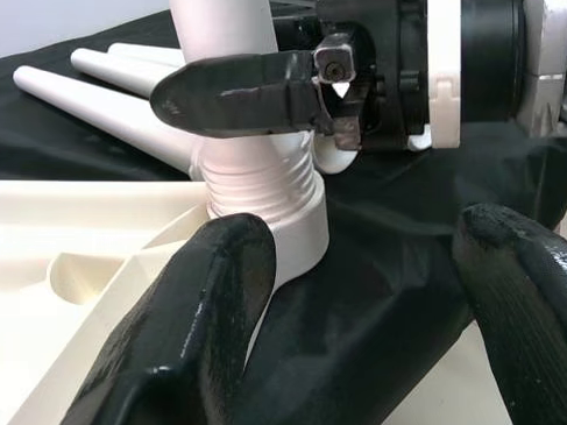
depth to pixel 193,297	67 millimeters
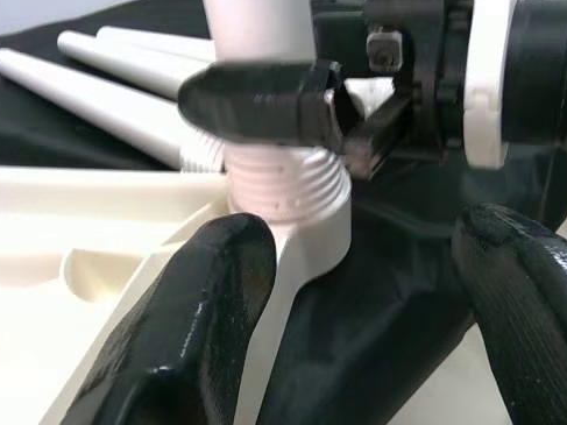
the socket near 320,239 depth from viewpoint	205 millimeters
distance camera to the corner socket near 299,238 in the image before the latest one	205 millimeters
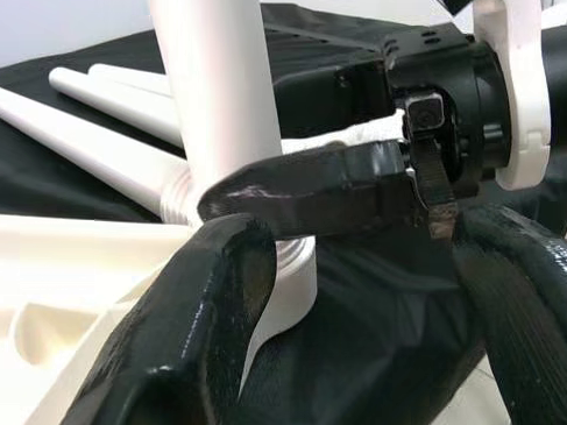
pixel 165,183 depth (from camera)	237 millimeters
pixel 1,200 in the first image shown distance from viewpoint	266 millimeters
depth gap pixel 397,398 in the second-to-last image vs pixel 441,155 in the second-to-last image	59 millimeters
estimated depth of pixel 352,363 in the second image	200 millimeters
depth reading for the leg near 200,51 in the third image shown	143 millimeters
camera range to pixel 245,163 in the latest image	155 millimeters
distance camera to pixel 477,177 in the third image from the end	267 millimeters
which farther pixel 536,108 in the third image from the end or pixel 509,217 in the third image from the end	pixel 536,108 in the third image from the end
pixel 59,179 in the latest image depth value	322 millimeters
